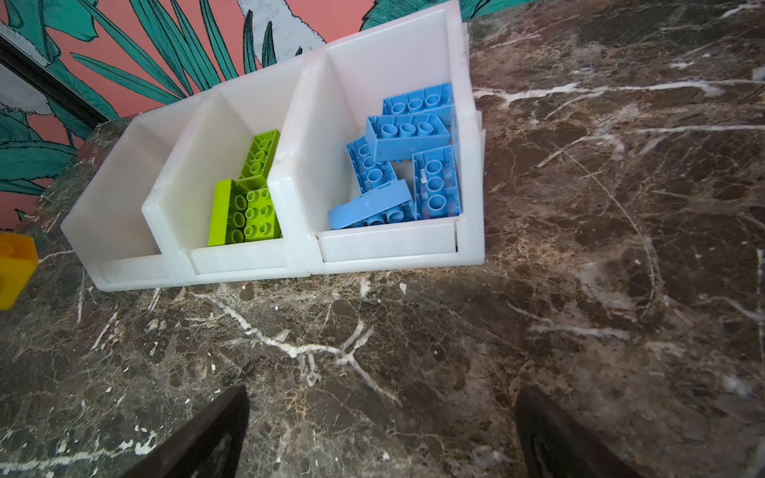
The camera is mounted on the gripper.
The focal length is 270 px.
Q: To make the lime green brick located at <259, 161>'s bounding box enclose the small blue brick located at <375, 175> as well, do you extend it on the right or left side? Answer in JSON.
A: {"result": "right"}
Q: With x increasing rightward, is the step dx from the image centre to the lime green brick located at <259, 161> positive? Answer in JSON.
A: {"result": "no"}
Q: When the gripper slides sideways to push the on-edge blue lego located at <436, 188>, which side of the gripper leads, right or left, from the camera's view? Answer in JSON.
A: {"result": "right"}
